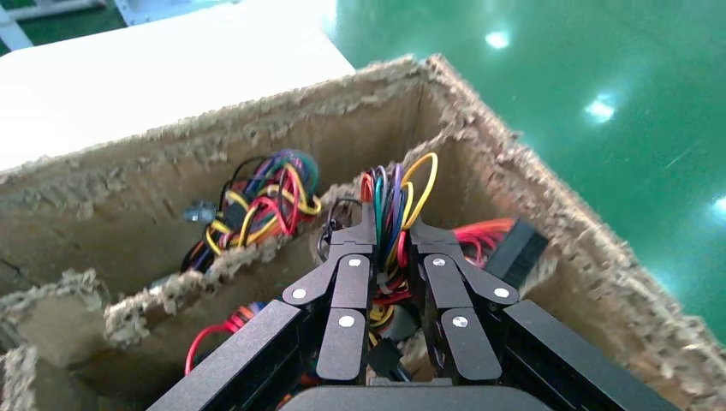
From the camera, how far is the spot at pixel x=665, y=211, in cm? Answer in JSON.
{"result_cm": 120.3}
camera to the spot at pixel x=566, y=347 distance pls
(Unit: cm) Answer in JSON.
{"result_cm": 8.0}
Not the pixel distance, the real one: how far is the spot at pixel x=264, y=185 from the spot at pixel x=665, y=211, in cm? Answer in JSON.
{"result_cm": 143.1}
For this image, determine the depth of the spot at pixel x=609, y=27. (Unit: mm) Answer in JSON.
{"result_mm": 1801}
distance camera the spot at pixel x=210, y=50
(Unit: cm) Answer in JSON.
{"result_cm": 66.9}
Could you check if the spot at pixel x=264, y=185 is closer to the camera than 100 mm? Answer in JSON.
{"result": false}
